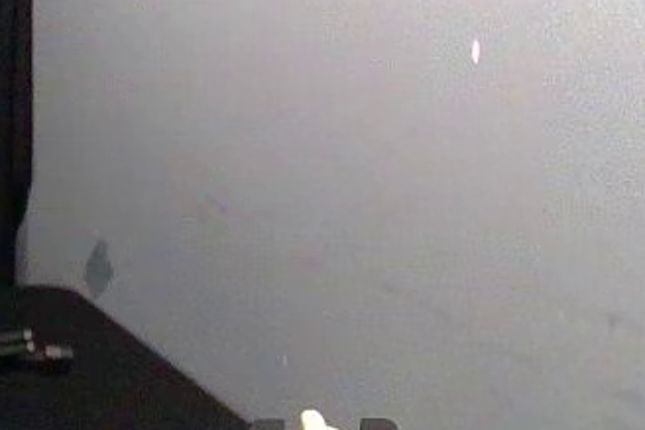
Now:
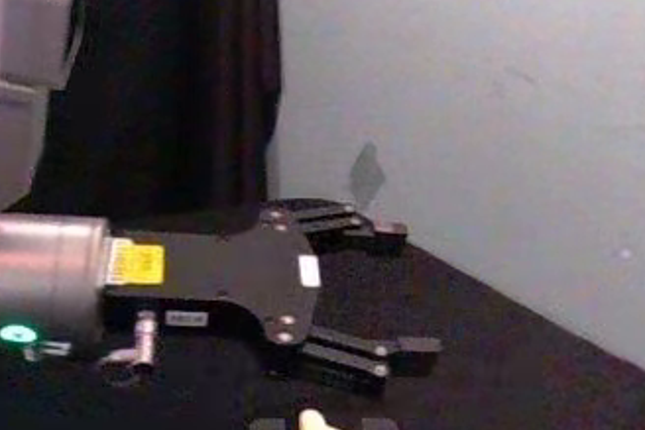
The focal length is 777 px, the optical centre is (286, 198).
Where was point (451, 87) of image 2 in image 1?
[166, 204]
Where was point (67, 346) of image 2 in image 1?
out of view
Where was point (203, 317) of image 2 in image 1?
out of view
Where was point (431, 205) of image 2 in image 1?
[149, 302]
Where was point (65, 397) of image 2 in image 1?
out of view
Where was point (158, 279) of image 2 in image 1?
out of view
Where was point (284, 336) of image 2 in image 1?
out of view
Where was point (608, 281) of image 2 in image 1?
[272, 380]
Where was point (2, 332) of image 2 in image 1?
out of view
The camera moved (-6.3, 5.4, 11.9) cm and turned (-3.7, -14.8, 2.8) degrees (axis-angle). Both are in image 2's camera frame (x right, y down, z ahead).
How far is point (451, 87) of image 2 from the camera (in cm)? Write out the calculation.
Match in image 1: (166, 204)
Lens distortion: small
Without the rotation = (166, 204) rotated by (3.7, 14.8, -2.8) degrees = (367, 155)
Shift in x = 367 − 451 = -84 px
Pixels from centre = 367 − 286 = 81 px
Depth = (focal length × move right − pixels from centre × move ahead) / shift = (777 × (-6.3) − 81 × 11.9) / (-84) = (-4895.1 − 963.9) / (-84) = -5859 / (-84) = 69.8 cm
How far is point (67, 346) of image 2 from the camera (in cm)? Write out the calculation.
Match in image 1: out of view, so can't triangulate
Depth by eye ≈ 35.4 cm
